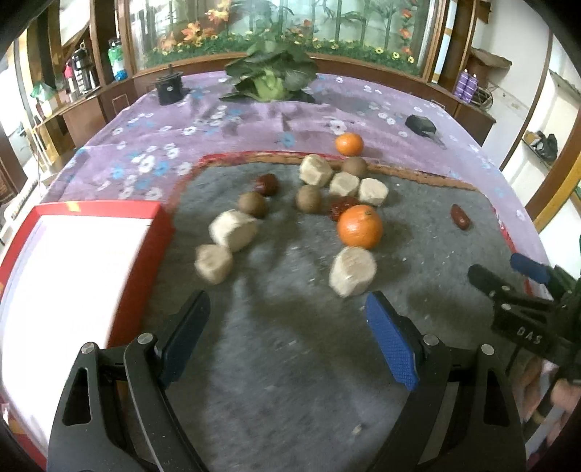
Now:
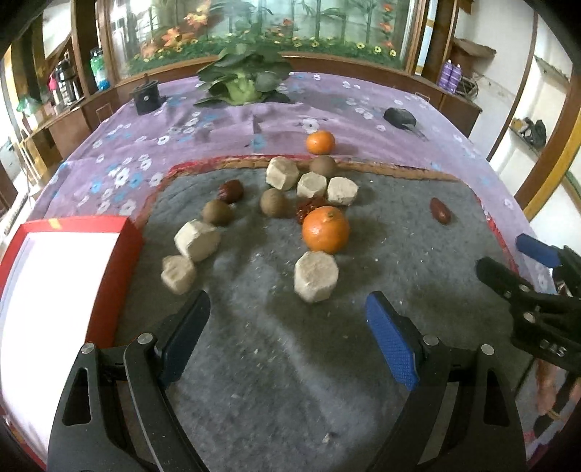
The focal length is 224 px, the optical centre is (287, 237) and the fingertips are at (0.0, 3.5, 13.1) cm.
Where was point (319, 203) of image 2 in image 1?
[353, 202]
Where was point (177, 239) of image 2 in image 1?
[212, 228]
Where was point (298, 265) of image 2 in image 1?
[339, 259]
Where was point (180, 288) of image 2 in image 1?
[216, 277]
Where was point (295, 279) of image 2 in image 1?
[332, 273]
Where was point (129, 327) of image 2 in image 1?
[153, 318]
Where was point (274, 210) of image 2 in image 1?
[310, 205]
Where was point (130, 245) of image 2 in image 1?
[160, 232]
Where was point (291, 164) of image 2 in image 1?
[325, 162]
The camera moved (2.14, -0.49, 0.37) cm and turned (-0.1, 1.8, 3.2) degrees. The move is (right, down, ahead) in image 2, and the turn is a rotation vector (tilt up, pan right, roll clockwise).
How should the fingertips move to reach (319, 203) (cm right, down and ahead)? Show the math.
Match in image 1: (353, 202)
Lens distortion: too large to triangulate
Estimated depth ~ 17.8 cm
Right of the camera = (x - centre x) * depth / focal length = (319 - 287) * 17.8 / 224 = 2.5 cm
Down from the camera = (y - centre y) * depth / focal length = (203 - 237) * 17.8 / 224 = -2.7 cm
Offset = (right, down, depth) - fingertips = (2.5, -2.7, 17.8) - (0.0, 3.5, 13.1) = (2.5, -6.2, 4.7) cm
Between the fingers? no
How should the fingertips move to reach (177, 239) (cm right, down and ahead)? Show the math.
Match in image 1: (212, 228)
Lens distortion: too large to triangulate
Estimated depth ~ 14.4 cm
Right of the camera ~ -7.8 cm
Down from the camera ~ 0.2 cm
Offset = (right, down, depth) - fingertips = (-7.8, 0.2, 14.4) - (0.0, 3.5, 13.1) = (-7.8, -3.3, 1.3) cm
Between the fingers? no
